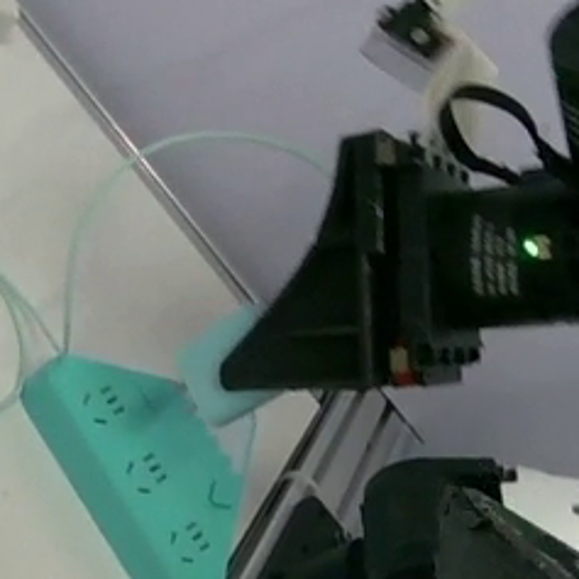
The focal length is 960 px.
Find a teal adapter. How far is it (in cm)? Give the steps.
Location: (160, 487)
Endpoints: (88, 511), (212, 433)
Apparent size = √((212 − 88)² + (511 − 433)²) = 146 px
Actual size ≈ 8.2 cm
Distance from the camera = focal length × actual size / apparent size = 960 × 8.2 / 146 = 53.9 cm
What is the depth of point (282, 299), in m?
0.40
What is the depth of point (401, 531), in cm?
47.5
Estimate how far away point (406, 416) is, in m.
0.81
